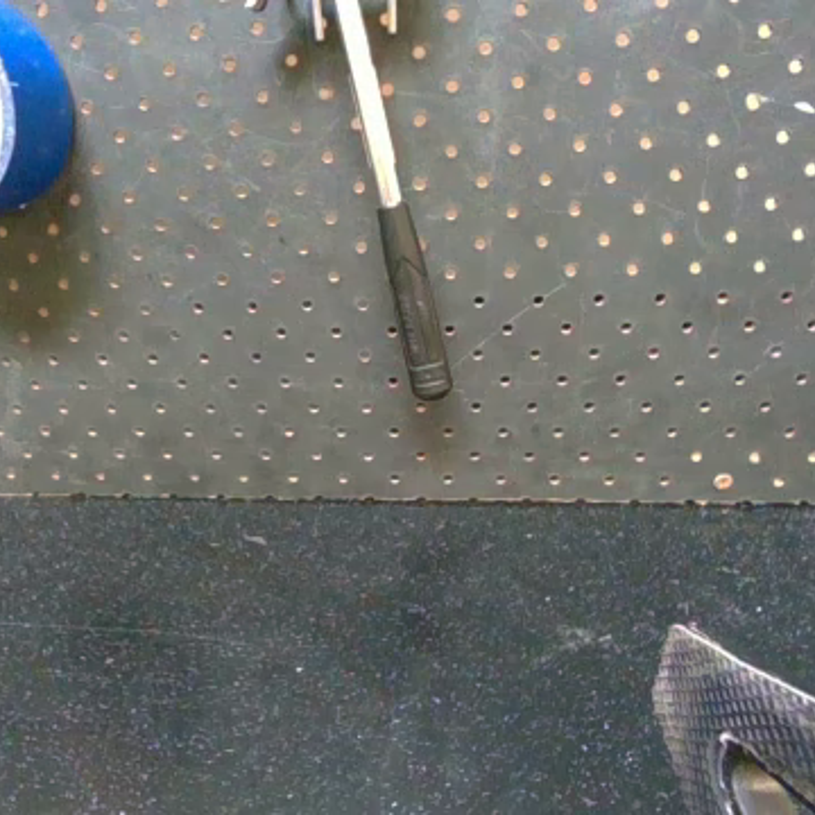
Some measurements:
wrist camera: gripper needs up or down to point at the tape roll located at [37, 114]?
The answer is up.

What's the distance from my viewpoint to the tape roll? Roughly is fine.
Approximately 29 cm.

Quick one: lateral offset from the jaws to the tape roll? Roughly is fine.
12 cm left to line up with the tape roll.

